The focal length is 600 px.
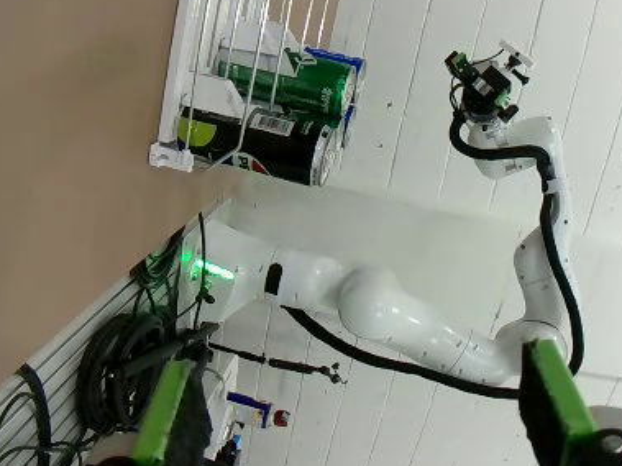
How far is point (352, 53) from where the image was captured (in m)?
2.053

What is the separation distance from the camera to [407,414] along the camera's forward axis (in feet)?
8.157

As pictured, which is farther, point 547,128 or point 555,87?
point 555,87

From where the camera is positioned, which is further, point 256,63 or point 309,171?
point 256,63

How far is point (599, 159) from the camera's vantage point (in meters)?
1.984

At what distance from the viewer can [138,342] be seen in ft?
2.950

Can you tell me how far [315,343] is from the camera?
2.460 meters

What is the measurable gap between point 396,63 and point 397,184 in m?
0.443

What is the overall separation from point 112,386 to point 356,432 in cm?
195.6

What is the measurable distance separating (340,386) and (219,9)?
217.2cm

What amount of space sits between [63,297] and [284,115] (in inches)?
9.48

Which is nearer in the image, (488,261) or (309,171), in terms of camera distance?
(309,171)

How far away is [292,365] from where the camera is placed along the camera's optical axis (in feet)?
7.991

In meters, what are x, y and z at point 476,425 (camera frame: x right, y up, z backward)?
(0.699, -0.851, -2.434)

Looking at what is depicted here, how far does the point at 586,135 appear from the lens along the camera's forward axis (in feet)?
6.455

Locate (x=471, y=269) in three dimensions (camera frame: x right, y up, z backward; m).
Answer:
(0.600, -0.144, -2.179)

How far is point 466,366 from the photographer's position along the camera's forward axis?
1027mm

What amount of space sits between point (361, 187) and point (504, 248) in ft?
1.902

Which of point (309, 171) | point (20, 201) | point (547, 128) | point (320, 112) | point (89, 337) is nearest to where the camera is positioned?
point (20, 201)

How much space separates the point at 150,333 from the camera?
3.061ft

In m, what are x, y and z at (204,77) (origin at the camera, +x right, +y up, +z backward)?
(-0.095, 0.134, -0.504)

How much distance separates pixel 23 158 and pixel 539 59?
6.395ft

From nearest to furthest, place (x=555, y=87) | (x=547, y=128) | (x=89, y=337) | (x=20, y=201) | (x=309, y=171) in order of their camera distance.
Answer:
(x=20, y=201) → (x=309, y=171) → (x=89, y=337) → (x=547, y=128) → (x=555, y=87)
